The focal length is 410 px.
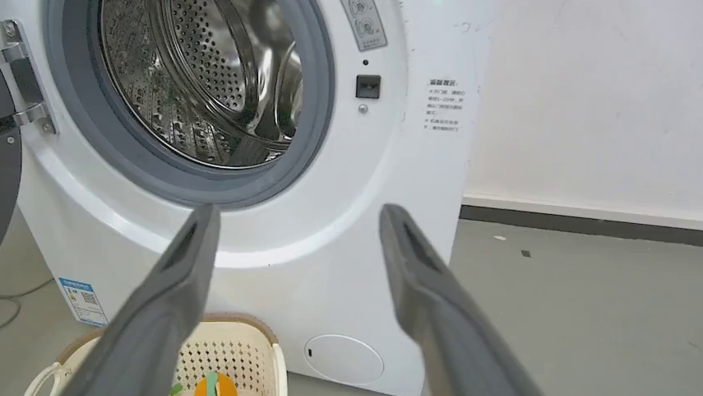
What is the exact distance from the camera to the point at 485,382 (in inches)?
2.70

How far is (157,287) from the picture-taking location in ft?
0.259

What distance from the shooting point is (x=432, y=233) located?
434 mm

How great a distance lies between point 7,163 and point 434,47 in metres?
0.489

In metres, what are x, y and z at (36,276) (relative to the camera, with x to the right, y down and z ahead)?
(-0.708, 0.178, 0.812)

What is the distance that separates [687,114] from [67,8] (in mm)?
1025

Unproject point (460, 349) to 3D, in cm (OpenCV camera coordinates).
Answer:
(1.9, 2.6, 7.4)

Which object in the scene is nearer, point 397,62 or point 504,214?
point 397,62

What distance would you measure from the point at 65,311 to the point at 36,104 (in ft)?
1.602

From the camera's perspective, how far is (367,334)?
538mm

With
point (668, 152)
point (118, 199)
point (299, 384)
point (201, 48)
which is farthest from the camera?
point (668, 152)

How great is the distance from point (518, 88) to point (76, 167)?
793 millimetres

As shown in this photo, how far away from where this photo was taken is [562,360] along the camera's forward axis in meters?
0.706

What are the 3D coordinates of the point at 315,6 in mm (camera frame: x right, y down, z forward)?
(-32, -169, 353)

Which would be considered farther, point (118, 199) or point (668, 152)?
point (668, 152)

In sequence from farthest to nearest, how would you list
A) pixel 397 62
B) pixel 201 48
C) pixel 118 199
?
pixel 201 48 > pixel 118 199 > pixel 397 62

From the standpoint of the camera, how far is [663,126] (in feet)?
2.756

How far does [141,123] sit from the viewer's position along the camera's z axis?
53.5 cm

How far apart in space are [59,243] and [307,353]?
41.5cm

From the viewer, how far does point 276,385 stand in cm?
47.6

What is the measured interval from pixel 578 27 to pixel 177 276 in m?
0.876

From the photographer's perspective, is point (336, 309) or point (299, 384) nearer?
point (336, 309)
